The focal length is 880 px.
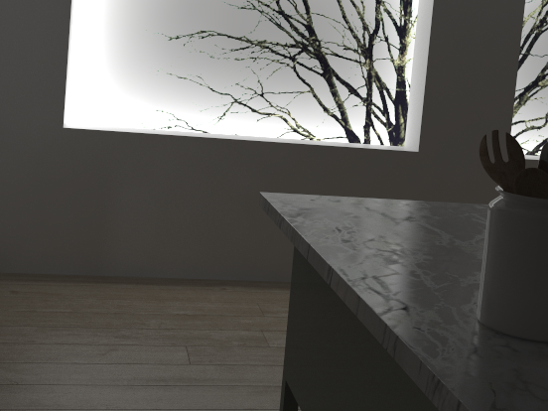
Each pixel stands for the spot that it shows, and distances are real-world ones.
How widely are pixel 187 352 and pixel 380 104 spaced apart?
6.71 ft

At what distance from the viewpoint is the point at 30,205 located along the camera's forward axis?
4.14m

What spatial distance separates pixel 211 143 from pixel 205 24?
70 centimetres

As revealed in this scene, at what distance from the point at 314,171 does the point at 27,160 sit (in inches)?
53.4

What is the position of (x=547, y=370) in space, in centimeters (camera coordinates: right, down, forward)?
(36, 22, 117)

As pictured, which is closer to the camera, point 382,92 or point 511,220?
point 511,220

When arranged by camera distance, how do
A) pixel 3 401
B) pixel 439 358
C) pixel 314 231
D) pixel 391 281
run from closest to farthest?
1. pixel 439 358
2. pixel 391 281
3. pixel 314 231
4. pixel 3 401

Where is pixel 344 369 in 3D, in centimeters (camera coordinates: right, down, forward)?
(15, 34, 187)

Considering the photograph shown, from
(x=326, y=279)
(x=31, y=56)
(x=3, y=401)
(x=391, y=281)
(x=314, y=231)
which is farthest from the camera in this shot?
(x=31, y=56)

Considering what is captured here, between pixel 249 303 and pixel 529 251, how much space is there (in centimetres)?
277

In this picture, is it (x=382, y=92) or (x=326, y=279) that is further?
(x=382, y=92)

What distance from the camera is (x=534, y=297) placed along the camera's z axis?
1281 millimetres

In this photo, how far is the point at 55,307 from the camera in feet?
12.1

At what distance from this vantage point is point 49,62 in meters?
4.03

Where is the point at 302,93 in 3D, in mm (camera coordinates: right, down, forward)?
(151, -598, 4679)

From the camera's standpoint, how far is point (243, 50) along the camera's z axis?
4581 millimetres

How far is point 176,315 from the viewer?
3721mm

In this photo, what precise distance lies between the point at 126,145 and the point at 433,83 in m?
1.54

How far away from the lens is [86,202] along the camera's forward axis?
4.18 metres

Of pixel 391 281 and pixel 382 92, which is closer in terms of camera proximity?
pixel 391 281

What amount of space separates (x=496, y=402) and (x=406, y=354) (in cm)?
20

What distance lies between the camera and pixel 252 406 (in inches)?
112

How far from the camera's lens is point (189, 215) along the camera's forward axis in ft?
14.0
